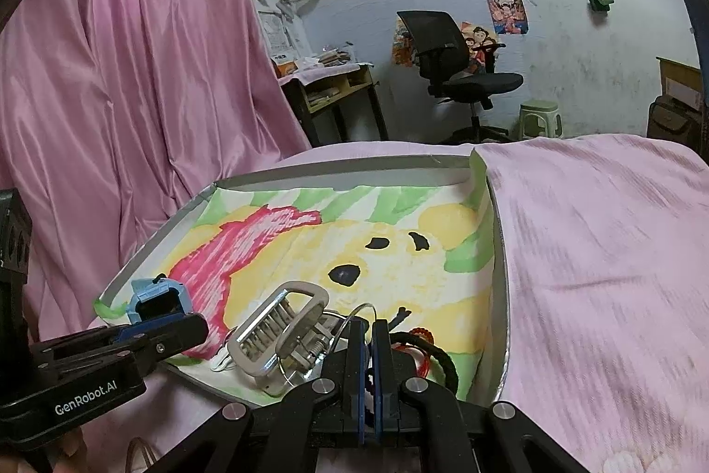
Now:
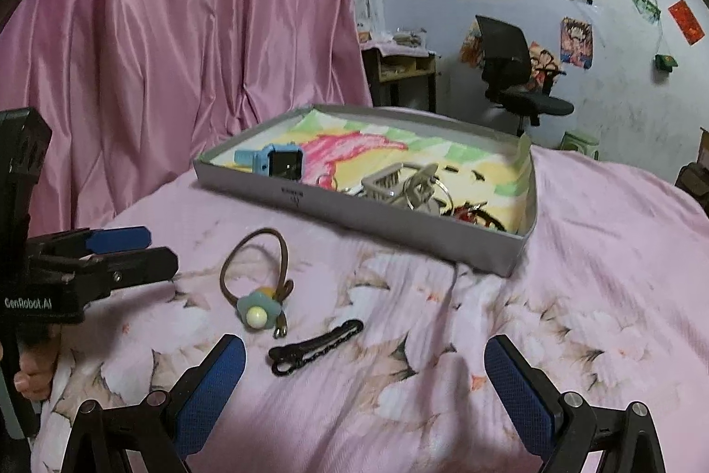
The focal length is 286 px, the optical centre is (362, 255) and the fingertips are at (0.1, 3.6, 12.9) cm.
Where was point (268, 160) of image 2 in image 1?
[137, 314]
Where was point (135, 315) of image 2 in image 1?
out of view
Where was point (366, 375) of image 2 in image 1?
out of view
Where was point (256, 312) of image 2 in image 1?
out of view
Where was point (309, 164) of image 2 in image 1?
[204, 283]
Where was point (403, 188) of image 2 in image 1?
[277, 351]
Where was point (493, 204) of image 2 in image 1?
[443, 298]
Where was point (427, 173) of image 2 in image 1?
[316, 307]
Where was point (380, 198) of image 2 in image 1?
[247, 376]
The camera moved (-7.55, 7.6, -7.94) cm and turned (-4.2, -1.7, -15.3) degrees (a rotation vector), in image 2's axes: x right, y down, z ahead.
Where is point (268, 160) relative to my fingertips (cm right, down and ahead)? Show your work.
Same point in image 1: (137, 314)
Lens distortion: too large to triangulate
Estimated depth ≈ 24.1 cm
Right of the camera ≈ -8.6 cm
Down from the camera ≈ -8.7 cm
Offset = (right, down, depth) - fingertips = (-8.6, -8.7, 24.1) - (0.1, 3.6, 12.9) = (-8.7, -12.3, 11.2) cm
Between the fingers? no
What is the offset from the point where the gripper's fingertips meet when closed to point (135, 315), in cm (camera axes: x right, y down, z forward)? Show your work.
Same point in image 1: out of view, so can't triangulate
Estimated depth ≈ 13.1 cm
Right of the camera ≈ -13.8 cm
Down from the camera ≈ 3.6 cm
Offset = (right, down, depth) - fingertips = (-13.8, 3.6, 13.1) - (0.1, 3.6, 12.9) = (-13.9, 0.0, 0.2) cm
Between the fingers? no
